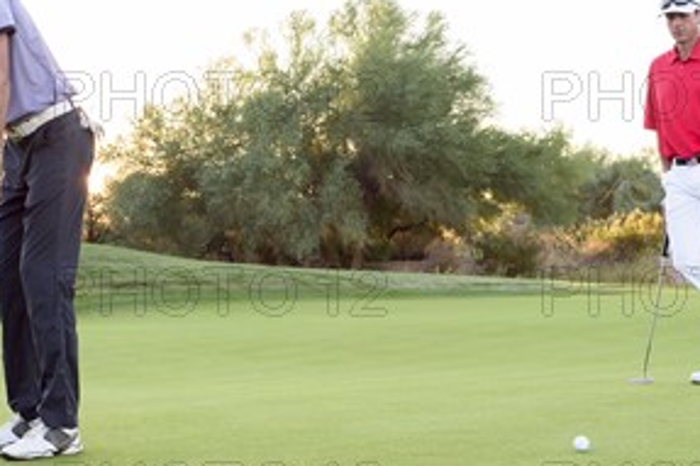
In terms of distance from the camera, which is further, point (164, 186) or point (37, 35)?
point (164, 186)

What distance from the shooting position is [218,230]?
43054 millimetres

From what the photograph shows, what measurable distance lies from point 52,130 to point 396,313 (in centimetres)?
1287

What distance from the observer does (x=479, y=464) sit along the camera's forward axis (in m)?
5.20

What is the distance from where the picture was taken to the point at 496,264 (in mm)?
40421

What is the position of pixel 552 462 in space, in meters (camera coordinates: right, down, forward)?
(0.70, 0.79, 5.22)

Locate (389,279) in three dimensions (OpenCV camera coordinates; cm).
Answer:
(71, 85, 2751)

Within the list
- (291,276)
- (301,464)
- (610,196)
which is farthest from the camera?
(610,196)

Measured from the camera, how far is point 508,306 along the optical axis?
1941cm

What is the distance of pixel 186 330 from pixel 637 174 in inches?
1602

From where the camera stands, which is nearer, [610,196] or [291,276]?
[291,276]

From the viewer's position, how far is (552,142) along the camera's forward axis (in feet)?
143

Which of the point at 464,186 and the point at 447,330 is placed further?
the point at 464,186

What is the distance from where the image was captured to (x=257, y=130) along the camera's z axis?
4178 cm

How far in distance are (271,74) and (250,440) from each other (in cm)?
3763

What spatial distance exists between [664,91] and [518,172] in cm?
3375

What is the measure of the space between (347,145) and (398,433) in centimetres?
3648

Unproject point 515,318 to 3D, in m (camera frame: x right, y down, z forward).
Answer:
(1.83, 0.94, 16.60)

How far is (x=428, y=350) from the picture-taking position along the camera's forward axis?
536 inches

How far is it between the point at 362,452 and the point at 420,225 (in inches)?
1504

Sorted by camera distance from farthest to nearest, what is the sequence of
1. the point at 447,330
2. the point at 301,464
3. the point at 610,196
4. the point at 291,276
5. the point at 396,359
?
the point at 610,196, the point at 291,276, the point at 447,330, the point at 396,359, the point at 301,464

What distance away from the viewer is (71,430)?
572cm

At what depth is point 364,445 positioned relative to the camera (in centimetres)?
575
